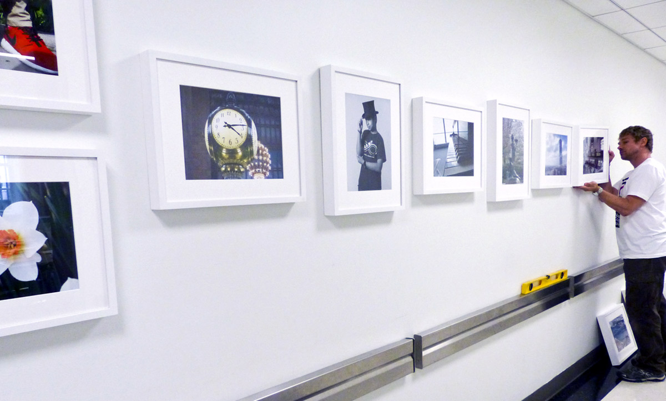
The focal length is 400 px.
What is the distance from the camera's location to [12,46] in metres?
0.82

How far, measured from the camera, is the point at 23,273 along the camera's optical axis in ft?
2.73

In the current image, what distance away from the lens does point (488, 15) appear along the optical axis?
197 cm

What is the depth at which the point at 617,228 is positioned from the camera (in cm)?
279

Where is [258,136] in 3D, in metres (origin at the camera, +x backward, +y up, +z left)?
(-1.17, 0.19, 0.22)

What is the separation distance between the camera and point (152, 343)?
1019mm

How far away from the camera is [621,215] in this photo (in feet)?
9.05

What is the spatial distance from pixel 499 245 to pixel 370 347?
98 cm

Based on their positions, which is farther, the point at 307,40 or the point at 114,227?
the point at 307,40

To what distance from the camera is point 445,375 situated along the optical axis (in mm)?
1803

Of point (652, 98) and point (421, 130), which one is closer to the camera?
point (421, 130)

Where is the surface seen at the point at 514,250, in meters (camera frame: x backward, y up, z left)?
(-2.19, -0.27, -0.99)

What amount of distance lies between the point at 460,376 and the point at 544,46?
1.91 metres

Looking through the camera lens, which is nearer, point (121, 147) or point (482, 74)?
point (121, 147)

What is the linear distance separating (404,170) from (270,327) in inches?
30.5

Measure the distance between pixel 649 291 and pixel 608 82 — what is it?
1536 mm

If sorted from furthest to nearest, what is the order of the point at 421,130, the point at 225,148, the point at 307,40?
the point at 421,130
the point at 307,40
the point at 225,148

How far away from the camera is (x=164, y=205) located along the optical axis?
3.27 feet

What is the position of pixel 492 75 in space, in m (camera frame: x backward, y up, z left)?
(-2.03, 0.63, -0.80)

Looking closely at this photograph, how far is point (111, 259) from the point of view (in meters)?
0.93

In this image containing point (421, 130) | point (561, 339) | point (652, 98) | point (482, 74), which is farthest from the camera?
point (652, 98)

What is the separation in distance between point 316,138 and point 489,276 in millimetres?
1242

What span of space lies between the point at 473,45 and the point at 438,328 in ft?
4.31
